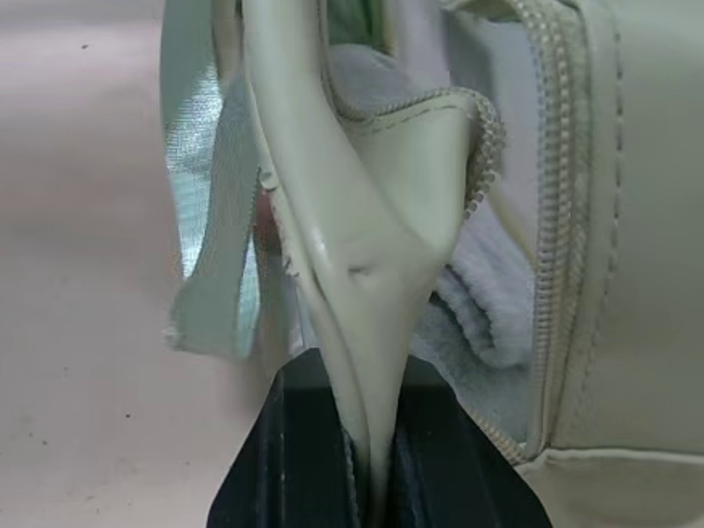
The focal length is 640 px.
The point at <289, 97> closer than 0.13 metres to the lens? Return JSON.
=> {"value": true}
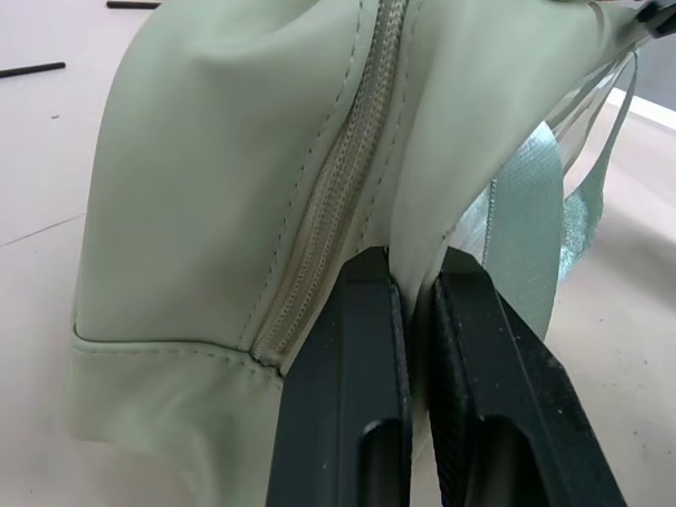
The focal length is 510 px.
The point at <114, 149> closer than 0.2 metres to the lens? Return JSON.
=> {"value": true}
